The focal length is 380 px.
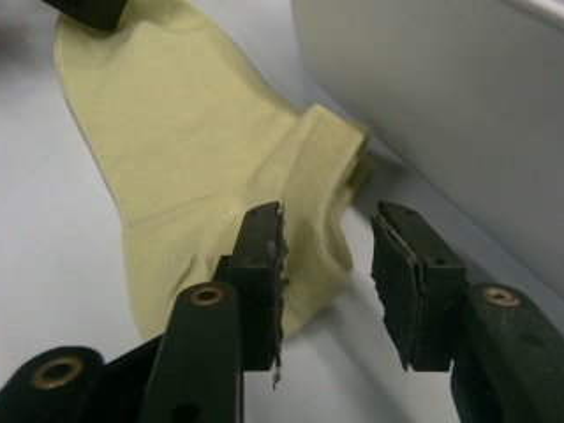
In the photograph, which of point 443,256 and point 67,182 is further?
point 67,182

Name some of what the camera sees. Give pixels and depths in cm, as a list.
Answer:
- white compartment box (520, 133): 8.9 cm

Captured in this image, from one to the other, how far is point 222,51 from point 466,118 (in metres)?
0.128

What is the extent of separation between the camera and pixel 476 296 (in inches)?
2.63

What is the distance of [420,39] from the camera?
0.325 ft

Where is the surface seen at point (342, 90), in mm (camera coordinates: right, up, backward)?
(25, 48, -153)

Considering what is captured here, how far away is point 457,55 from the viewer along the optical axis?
9.2 centimetres

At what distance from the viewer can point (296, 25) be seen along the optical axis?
154 millimetres

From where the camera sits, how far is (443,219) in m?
0.134

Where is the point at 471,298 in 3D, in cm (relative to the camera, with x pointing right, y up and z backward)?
(3.4, -1.6, -6.7)

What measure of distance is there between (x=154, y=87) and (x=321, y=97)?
78mm

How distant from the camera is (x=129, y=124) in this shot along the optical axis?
0.170 metres

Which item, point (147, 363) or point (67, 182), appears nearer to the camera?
point (147, 363)

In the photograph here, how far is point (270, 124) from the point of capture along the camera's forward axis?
158 mm

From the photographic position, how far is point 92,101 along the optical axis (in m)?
0.179

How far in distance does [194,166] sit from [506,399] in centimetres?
12.5

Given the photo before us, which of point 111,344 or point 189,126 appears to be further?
point 189,126
